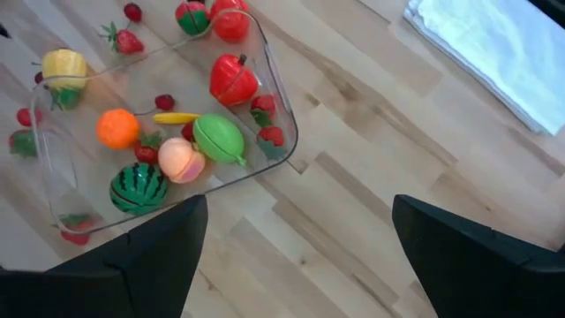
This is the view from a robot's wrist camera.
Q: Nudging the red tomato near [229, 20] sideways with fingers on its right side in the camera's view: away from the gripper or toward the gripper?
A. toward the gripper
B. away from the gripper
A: B.
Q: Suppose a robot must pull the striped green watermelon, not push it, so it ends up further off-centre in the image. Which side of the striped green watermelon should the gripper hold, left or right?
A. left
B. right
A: A.
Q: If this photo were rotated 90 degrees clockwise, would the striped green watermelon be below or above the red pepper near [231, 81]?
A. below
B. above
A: B.
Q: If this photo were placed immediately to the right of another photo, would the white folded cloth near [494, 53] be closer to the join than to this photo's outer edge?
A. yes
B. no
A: B.
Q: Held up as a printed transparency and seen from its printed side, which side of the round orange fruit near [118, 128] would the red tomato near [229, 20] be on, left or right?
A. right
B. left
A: A.
